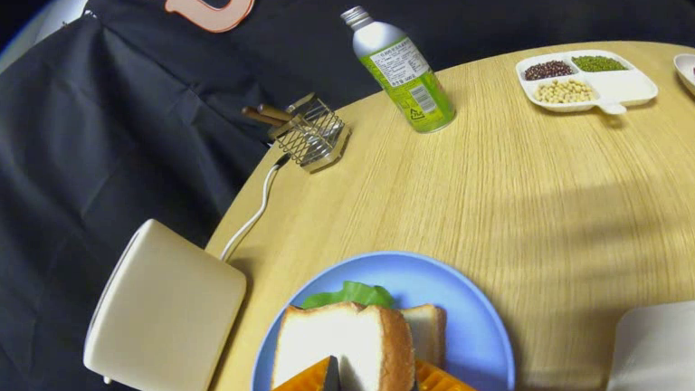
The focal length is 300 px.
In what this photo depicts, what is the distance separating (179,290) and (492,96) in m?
0.46

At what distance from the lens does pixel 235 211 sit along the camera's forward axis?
62.2 centimetres

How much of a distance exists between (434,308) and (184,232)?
934mm

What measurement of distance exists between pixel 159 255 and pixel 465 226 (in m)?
0.31

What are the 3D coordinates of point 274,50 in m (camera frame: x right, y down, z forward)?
(-0.203, -0.465, 0.710)

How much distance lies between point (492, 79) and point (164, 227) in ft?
1.60

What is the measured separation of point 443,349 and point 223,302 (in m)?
0.27

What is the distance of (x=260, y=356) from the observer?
0.21m

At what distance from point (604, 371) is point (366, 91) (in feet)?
2.61

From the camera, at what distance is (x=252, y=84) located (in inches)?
35.82

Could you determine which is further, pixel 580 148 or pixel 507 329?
pixel 580 148

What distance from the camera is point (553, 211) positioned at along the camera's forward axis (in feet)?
0.60

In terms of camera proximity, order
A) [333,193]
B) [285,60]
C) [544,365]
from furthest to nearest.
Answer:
1. [285,60]
2. [333,193]
3. [544,365]

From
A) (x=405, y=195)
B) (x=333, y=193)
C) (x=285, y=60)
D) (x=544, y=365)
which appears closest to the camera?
(x=544, y=365)

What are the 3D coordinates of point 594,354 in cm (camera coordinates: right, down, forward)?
(13.6, 9.3, 9.6)

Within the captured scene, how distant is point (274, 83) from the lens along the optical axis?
87.1 cm

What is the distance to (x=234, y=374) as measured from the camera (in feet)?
0.86

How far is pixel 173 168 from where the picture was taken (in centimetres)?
90.8

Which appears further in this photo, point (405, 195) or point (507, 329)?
point (405, 195)

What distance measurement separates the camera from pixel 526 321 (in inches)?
5.54

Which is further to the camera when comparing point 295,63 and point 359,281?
point 295,63

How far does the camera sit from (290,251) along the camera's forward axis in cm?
36.8

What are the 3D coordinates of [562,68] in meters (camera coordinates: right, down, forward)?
(0.258, -0.200, 0.266)
